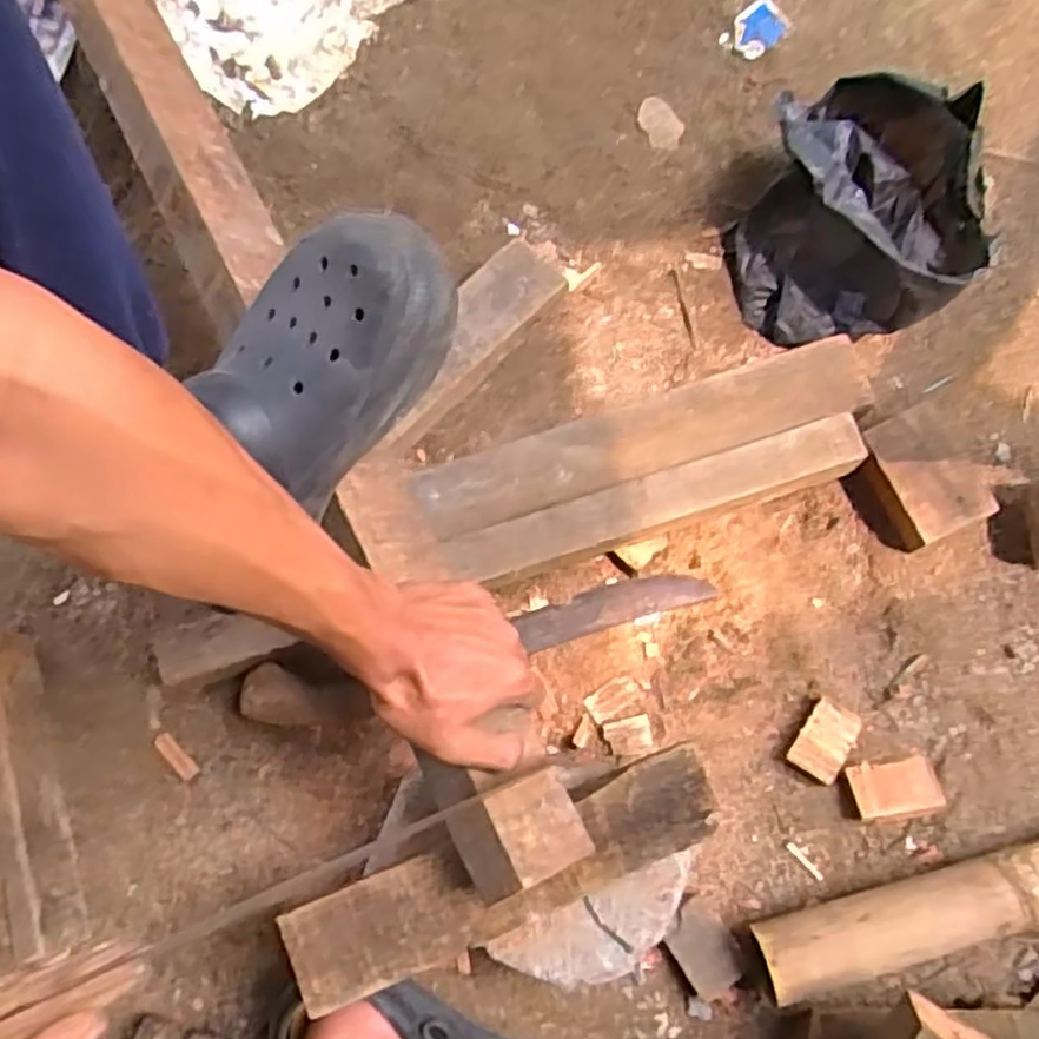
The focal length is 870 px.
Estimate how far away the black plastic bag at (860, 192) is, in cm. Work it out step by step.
Edges: (861, 74), (861, 337)
True size ≈ 20.2 cm
Apparent size = 337 - 74 = 263 px
Distance from the camera = focal length * true size / apparent size = 870 * 20.2 / 263 = 66.8 cm
